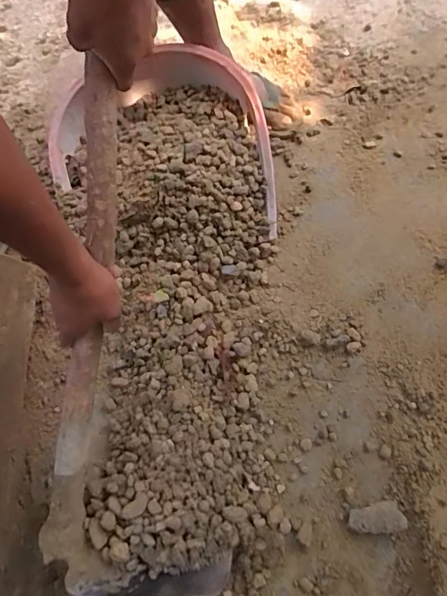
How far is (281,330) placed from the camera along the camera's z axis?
79.6 cm

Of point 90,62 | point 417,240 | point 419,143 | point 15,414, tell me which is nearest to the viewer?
point 90,62

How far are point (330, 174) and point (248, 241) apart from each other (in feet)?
0.75

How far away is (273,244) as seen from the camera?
85.0cm

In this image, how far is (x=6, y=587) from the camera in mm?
687

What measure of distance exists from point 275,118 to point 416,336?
51.5cm

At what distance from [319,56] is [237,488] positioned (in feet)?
3.02

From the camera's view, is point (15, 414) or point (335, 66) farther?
point (335, 66)

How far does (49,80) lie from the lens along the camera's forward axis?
103.7 centimetres

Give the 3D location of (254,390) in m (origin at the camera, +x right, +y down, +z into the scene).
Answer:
(0.053, 0.158, 0.775)

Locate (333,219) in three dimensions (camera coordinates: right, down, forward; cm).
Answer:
(21.2, -15.0, 86.8)

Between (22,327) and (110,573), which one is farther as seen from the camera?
(22,327)

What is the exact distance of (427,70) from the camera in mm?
1012

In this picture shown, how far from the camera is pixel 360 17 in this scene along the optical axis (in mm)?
1054

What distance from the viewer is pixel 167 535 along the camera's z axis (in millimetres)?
626

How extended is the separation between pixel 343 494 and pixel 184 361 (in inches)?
13.09

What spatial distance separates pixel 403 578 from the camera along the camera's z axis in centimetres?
66.4

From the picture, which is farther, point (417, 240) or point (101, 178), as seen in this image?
point (417, 240)

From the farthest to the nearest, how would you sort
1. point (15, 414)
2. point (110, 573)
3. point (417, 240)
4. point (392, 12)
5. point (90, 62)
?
point (392, 12) → point (417, 240) → point (15, 414) → point (110, 573) → point (90, 62)

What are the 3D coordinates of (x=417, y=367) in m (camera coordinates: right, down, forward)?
(0.327, 0.117, 0.761)

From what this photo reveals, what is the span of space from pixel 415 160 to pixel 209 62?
17.86 inches

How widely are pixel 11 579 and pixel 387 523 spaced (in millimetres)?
582

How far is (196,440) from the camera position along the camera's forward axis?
2.353 ft
